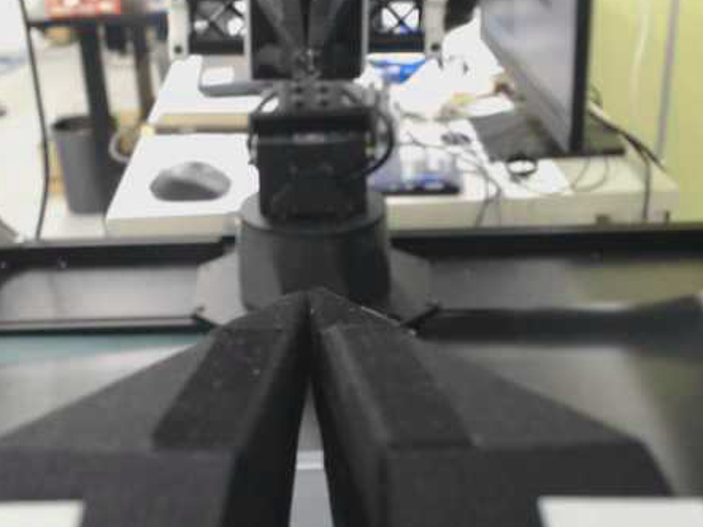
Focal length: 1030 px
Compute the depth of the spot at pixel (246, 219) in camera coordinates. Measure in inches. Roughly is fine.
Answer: About 28 in
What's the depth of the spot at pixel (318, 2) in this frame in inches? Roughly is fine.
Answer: About 22 in
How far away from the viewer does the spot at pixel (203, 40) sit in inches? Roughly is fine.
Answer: About 23 in
